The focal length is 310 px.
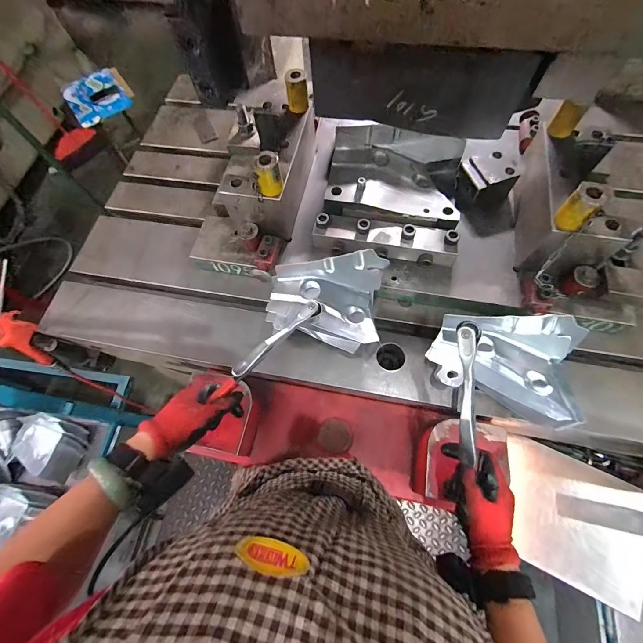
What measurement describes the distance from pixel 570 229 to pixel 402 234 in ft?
0.790

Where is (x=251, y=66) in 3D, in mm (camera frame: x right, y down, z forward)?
(-100, -366, 449)

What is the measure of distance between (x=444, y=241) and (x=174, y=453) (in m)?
0.520

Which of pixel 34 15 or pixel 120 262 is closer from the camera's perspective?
pixel 120 262

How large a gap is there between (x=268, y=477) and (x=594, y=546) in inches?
26.77

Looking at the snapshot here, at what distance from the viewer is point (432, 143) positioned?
1.958ft

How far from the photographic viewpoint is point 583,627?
0.732 m

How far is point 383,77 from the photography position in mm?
348

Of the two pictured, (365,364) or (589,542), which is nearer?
(365,364)

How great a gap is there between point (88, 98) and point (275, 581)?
2085 mm

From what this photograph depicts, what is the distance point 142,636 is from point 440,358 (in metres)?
0.468

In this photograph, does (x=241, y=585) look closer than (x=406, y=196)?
Yes

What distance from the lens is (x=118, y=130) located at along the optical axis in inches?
73.13

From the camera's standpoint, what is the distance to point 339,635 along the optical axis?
173mm

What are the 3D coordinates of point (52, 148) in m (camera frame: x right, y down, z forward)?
(-1.415, -0.909, 1.650)

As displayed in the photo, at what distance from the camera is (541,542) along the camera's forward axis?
653mm

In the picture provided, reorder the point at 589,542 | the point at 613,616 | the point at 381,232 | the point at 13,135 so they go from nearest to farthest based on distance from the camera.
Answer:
the point at 381,232
the point at 589,542
the point at 613,616
the point at 13,135

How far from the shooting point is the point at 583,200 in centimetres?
42.6

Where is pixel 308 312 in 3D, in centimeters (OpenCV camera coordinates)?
(-2.1, -1.4, 50.0)

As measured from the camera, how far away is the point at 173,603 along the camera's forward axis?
0.174 m

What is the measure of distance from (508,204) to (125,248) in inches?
31.17

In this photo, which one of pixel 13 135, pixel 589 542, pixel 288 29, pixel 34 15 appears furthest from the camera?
pixel 34 15

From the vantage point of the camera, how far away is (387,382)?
54.3 cm
